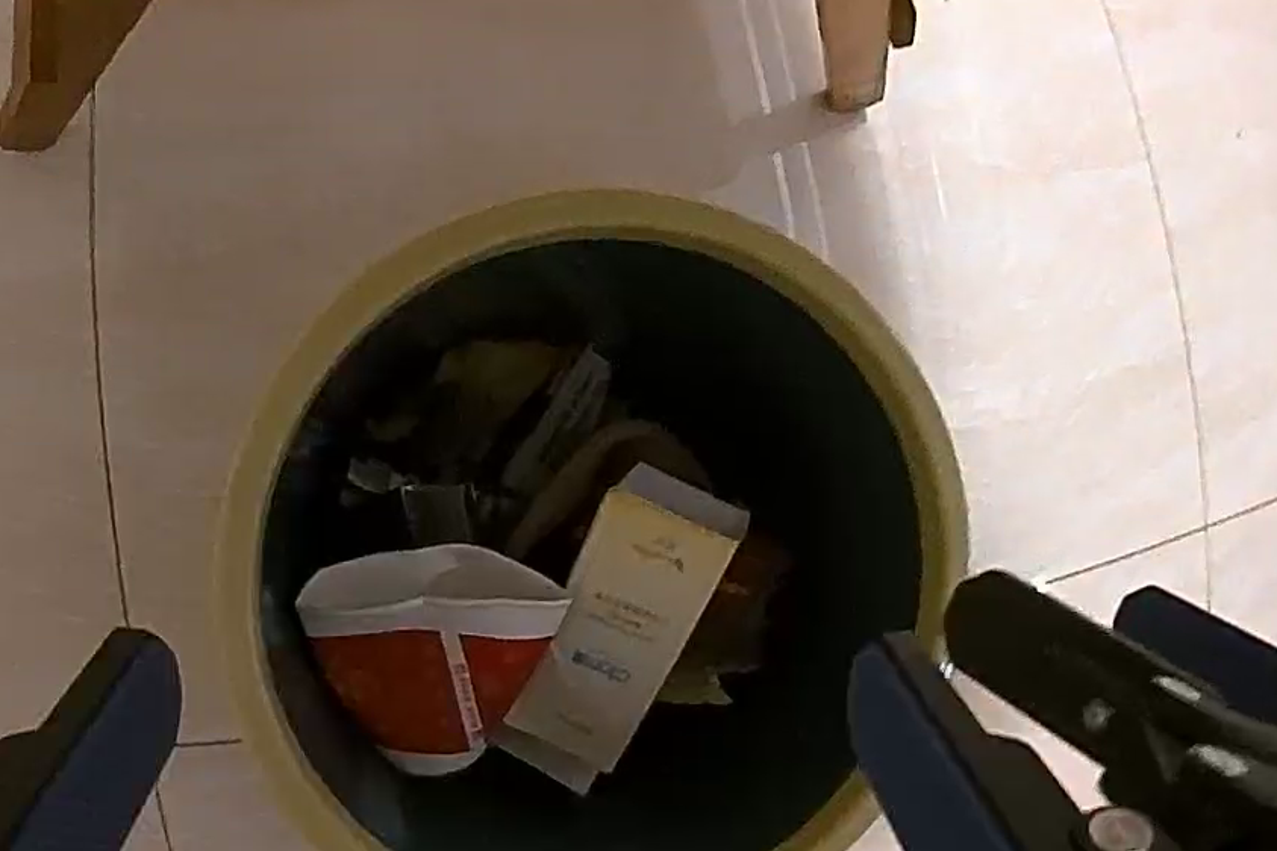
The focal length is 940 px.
With the camera unmoved, the horizontal direction the red paper cup must move in to be centred is right.
The round bin at <942, 471>, as compared with the red paper cup, is found further to the right in the image.
Since the round bin at <942, 471> won't move, the pale toothpaste box at <621, 630> must go to the right in the image to meet it.
For the round bin at <942, 471> versus the red paper cup in the camera frame, the vertical direction is up.
Toward the pale toothpaste box at <621, 630>, the round bin at <942, 471> must move in the image in this vertical direction: down.
